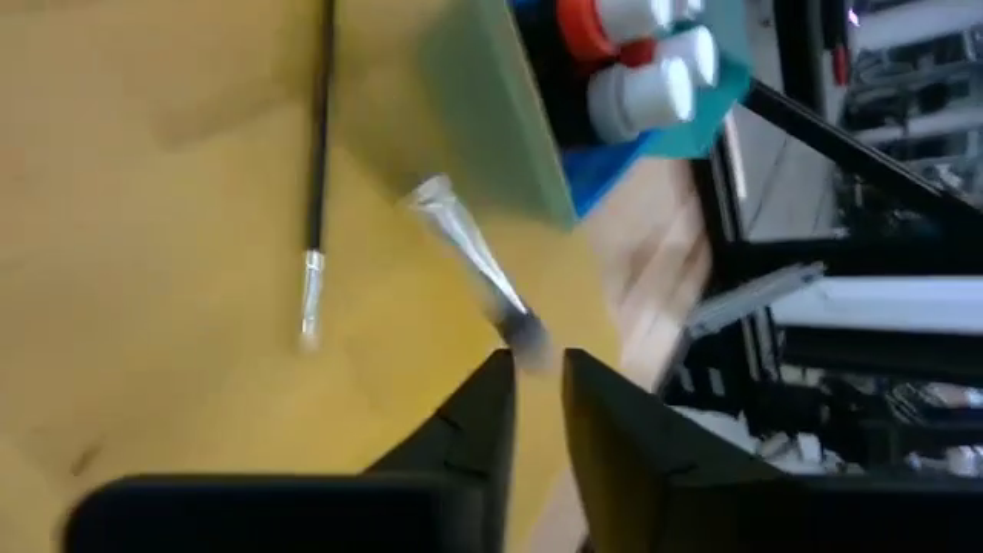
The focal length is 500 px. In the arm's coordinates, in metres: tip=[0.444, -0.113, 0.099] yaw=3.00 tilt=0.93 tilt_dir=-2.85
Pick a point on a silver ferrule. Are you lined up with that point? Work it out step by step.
Silver ferrule: pixel (315, 258)
Going straight down, the gripper lands at: (286, 333)
Gap right in the image: about 0.009 m
Gap up in the image: about 0.028 m
Image right, in the arm's axes = (cos(yaw), sin(yaw)) = (cos(3.00), sin(3.00)) = (-0.990, 0.141)
Image up, in the arm's axes = (-sin(yaw), cos(yaw)) = (-0.141, -0.990)
Move = gap right * image right + gap up * image up = 0.009 * (-0.990, 0.141) + 0.028 * (-0.141, -0.990) = (-0.013, -0.026) m
Goal = tip + move = (0.444, -0.113) + (-0.013, -0.026) = (0.431, -0.139) m
Length of the move = sqrt((-0.013)^2 + (-0.026)^2) = 0.029 m
Lined up (within 0.02 m)? 0.029 >= 0.02, so no
